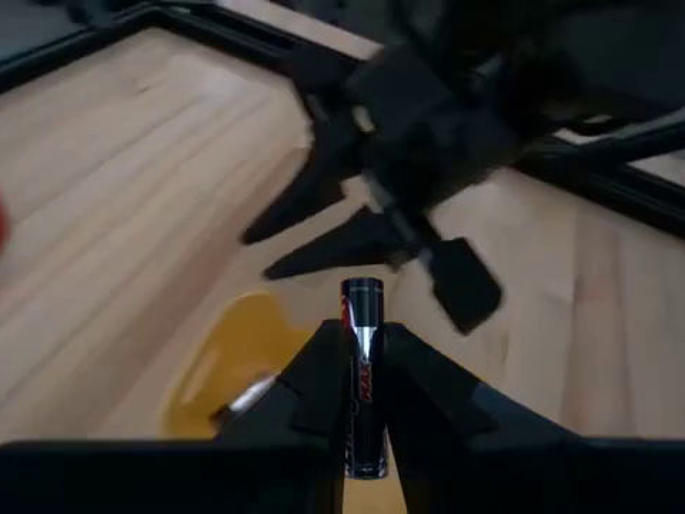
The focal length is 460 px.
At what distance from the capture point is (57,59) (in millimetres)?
442

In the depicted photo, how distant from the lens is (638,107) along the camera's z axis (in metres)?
0.18

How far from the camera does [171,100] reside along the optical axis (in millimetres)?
452

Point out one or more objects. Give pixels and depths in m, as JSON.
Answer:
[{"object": "yellow tray", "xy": [216, 379], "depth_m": 0.244}]

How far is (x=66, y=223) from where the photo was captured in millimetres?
320

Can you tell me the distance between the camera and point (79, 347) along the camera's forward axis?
0.26 metres

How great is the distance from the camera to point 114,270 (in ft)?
0.99

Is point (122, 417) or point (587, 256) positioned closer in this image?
point (122, 417)

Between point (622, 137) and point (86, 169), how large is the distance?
0.49 meters

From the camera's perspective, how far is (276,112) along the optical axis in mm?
480

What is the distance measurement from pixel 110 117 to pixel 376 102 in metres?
0.31

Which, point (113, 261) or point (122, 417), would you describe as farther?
point (113, 261)

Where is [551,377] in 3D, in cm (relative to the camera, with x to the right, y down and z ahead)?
(14.5, 8.4, 32.7)

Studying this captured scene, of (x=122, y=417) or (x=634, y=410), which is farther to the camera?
(x=634, y=410)

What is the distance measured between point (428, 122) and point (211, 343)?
0.472 feet

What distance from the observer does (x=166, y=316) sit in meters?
0.29

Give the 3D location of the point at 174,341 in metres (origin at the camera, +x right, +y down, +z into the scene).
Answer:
(-0.103, 0.052, 0.279)

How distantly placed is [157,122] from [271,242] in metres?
0.18
